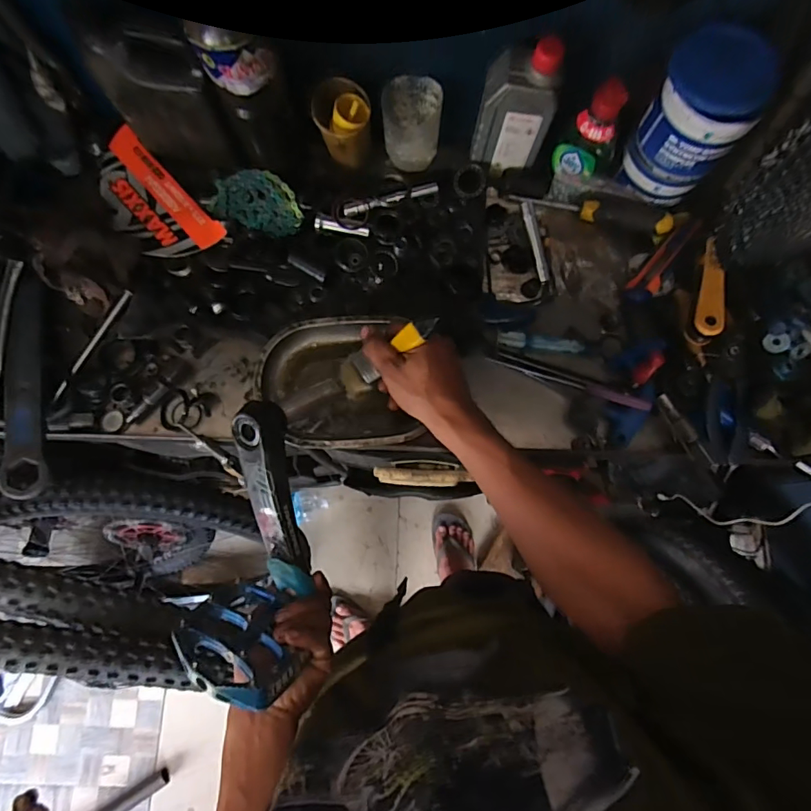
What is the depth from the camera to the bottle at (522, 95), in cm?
55.8
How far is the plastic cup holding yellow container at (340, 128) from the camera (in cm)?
58.2
